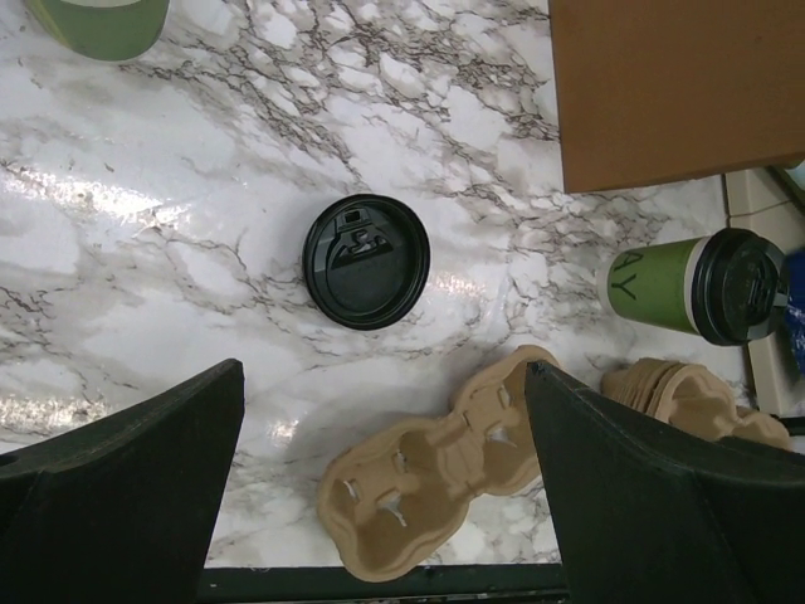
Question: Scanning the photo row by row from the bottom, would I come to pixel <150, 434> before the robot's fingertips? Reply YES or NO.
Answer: YES.

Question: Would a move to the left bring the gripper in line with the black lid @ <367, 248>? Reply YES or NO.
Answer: YES.

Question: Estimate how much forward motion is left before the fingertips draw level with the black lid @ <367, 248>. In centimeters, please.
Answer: About 16.6 centimeters.

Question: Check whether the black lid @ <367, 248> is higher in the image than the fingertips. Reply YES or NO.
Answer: YES.

